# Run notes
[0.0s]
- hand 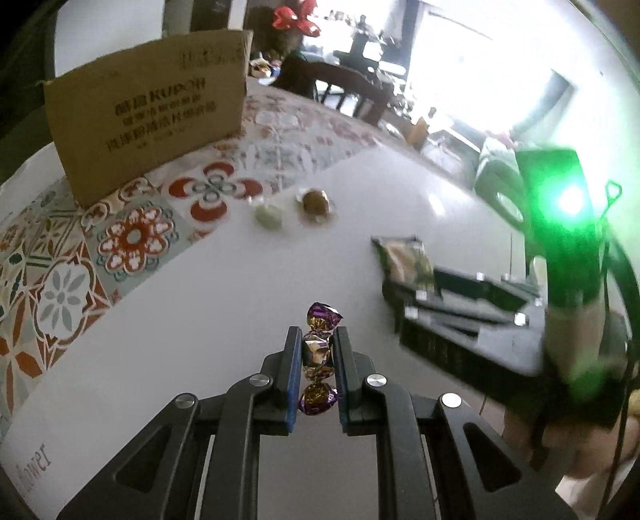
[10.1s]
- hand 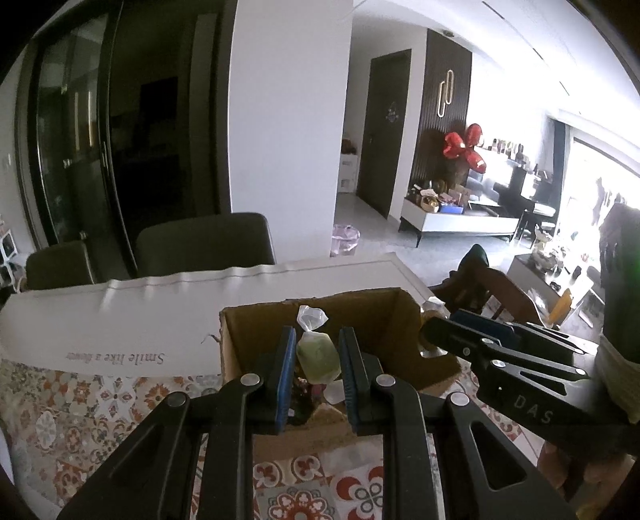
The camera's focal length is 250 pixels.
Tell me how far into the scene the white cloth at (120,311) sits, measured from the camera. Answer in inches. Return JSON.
{"value_in": 16}
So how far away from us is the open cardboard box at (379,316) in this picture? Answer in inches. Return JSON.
{"value_in": 13}
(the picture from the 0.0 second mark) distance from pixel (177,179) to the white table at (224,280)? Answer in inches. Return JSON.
{"value_in": 5}
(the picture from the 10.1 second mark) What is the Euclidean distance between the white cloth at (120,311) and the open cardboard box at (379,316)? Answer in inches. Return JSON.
{"value_in": 21}
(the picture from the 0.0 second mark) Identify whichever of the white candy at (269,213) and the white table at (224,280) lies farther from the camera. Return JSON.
{"value": "white candy"}
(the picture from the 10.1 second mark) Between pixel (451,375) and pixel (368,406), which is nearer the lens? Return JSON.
{"value": "pixel (368,406)"}
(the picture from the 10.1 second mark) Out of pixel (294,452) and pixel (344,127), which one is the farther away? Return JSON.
{"value": "pixel (344,127)"}
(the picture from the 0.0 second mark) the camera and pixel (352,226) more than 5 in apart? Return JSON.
{"value": true}
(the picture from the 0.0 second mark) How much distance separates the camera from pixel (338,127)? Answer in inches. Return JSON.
{"value_in": 14}
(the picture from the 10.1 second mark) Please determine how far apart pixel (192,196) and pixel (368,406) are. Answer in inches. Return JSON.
{"value_in": 61}
